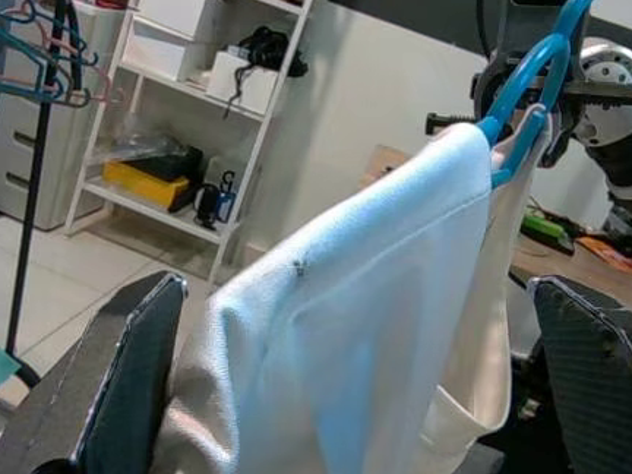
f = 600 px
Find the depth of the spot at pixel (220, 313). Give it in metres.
Roughly 0.085 metres.
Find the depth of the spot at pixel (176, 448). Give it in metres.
Roughly 0.077 metres.
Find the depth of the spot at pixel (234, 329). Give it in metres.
Roughly 0.084 metres.
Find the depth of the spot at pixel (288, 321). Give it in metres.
Roughly 0.091 metres.
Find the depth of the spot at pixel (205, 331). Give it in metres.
Roughly 0.083 metres.
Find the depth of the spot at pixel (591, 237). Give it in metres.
Roughly 1.331 metres.
